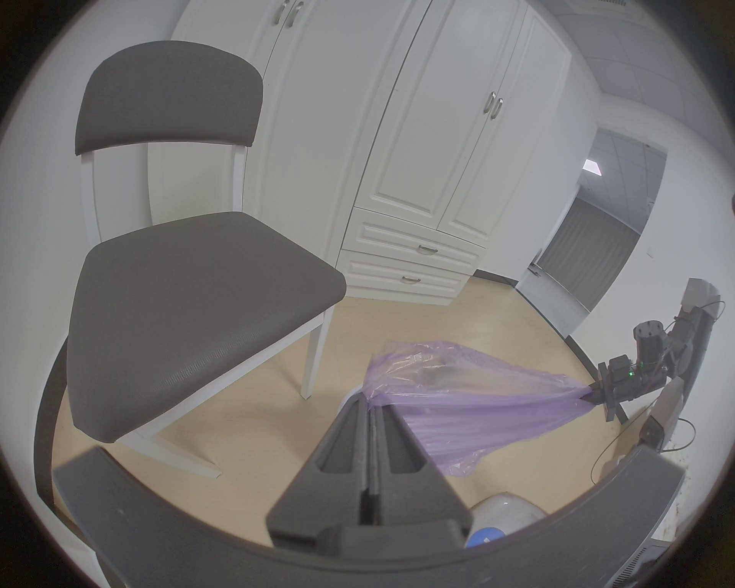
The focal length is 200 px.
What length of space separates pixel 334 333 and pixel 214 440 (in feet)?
1.811

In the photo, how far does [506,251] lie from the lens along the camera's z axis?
5.995 feet

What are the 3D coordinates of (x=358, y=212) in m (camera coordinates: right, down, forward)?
(-0.035, -0.314, 0.721)

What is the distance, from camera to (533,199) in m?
1.455

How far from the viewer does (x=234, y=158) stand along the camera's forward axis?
1.143 ft

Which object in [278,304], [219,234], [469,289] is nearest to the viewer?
[278,304]

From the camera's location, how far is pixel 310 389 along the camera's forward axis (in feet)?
1.672

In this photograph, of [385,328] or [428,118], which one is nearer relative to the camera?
[428,118]

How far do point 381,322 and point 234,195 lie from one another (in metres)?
0.760

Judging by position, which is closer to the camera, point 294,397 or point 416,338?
point 294,397

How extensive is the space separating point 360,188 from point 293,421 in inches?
30.82

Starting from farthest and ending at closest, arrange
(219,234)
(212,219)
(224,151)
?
(224,151) → (212,219) → (219,234)

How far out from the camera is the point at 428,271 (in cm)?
100.3

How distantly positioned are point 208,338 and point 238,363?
0.124 ft

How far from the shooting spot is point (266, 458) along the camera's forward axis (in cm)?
37.5

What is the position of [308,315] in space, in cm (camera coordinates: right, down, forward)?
(-7.5, 2.6, 24.4)

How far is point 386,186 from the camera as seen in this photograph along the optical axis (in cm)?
68.3

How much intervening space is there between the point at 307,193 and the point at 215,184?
32.7cm

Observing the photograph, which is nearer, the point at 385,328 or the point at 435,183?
the point at 435,183

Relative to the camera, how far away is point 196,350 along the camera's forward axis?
0.136 meters

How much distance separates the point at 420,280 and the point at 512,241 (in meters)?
1.502

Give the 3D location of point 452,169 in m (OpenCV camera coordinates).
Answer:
(0.345, -0.507, 0.681)

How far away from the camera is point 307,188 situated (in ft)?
2.049
